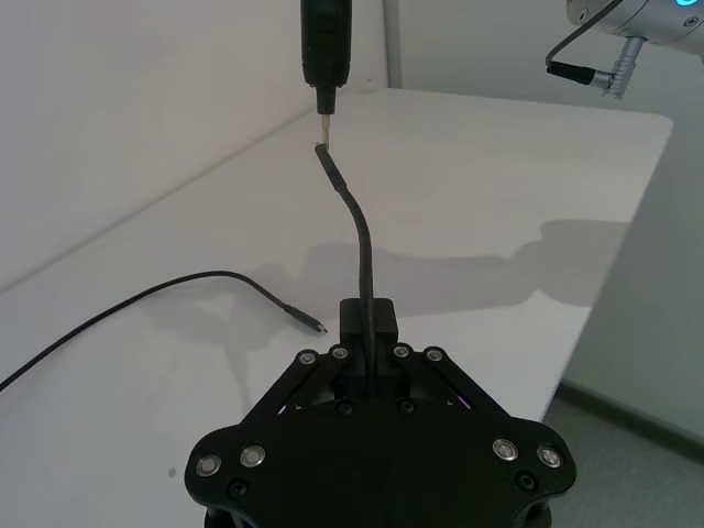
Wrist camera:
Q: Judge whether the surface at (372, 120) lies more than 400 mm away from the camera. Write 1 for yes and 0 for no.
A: 1
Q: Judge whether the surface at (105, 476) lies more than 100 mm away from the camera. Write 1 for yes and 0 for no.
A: 1
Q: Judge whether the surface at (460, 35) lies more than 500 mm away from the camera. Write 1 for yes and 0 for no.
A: 1
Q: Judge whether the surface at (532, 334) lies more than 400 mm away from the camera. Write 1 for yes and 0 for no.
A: 0
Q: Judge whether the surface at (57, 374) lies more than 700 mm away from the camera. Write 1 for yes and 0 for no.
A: 0
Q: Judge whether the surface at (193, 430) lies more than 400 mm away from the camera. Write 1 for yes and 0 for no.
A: 0
